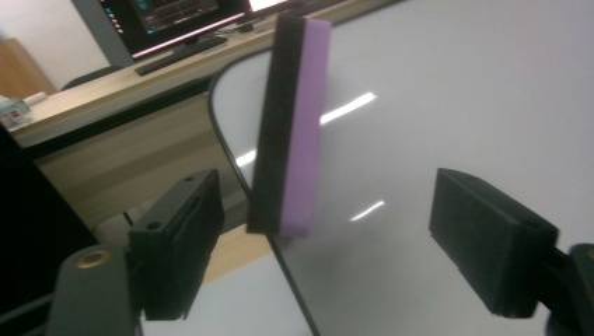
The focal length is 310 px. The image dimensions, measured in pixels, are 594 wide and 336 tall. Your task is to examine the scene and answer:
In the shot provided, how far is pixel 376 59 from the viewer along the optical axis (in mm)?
209

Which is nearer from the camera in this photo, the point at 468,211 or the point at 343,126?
the point at 468,211

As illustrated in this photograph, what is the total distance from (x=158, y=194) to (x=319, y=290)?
1.431 meters

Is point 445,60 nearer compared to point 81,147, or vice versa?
point 445,60

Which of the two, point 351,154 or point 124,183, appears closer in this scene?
point 351,154

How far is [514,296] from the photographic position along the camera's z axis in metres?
0.069

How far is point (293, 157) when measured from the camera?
0.140 metres

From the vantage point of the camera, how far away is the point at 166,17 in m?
1.417

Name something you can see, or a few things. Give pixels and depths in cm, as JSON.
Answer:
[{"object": "eraser", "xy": [289, 126], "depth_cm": 14.2}]

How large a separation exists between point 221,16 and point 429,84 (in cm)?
153.6

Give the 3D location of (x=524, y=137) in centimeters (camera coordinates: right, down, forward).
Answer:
(15.9, -2.1, 21.1)

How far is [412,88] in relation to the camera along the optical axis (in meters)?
0.208

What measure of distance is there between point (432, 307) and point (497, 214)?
0.140 meters

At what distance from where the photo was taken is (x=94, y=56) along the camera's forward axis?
336.6 centimetres

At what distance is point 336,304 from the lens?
7.02 inches

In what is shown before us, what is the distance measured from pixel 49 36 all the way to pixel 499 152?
13.833ft

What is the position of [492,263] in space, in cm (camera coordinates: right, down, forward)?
(4.6, 2.3, 7.2)

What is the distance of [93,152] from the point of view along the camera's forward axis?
1.231 metres
